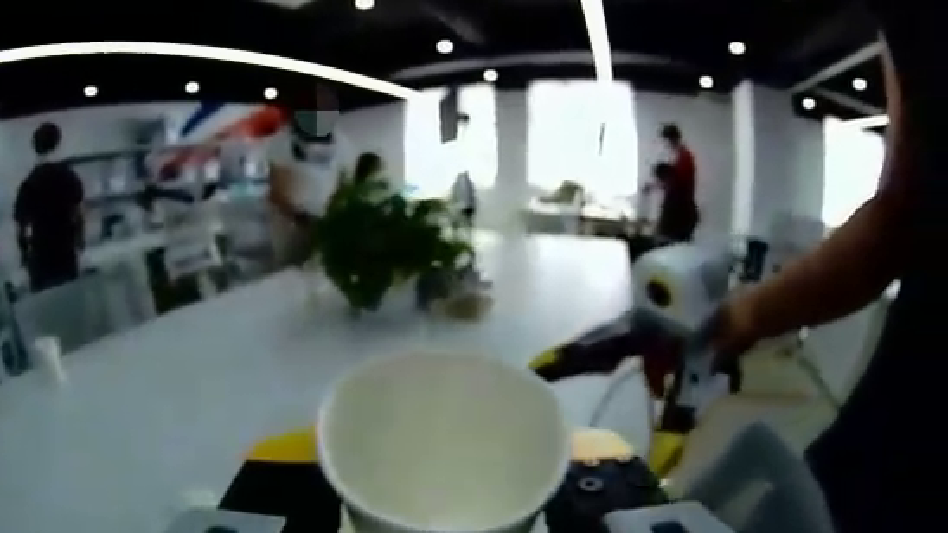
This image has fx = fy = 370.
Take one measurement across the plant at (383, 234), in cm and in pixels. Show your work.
Physical size ≈ 30.1 cm
Edges: (321, 264), (445, 206)
Size in pixels = sqrt((445 - 321)^2 + (264 - 206)^2) = 137 px
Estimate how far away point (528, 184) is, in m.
5.311
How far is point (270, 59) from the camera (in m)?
3.358
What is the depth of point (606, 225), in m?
2.882
